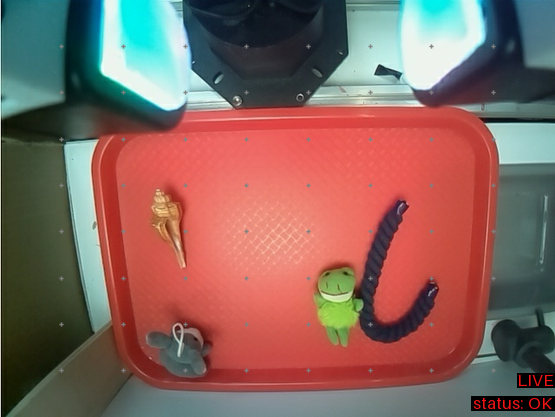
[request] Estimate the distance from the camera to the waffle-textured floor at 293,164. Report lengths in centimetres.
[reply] about 29.6 centimeters
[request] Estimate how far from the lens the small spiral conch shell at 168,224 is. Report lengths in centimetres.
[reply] about 29.1 centimeters
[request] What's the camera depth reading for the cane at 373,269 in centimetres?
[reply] about 30.2 centimeters
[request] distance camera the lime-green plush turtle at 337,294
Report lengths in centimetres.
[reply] about 29.3 centimeters
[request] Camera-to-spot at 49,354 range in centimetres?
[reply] about 26.0 centimeters
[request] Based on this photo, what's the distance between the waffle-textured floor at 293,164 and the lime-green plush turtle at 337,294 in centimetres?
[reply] about 14.0 centimeters
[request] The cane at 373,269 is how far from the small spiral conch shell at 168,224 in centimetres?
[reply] about 21.8 centimeters
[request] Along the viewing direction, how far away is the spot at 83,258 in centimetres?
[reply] about 31.4 centimeters
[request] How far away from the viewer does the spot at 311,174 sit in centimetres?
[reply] about 29.7 centimeters
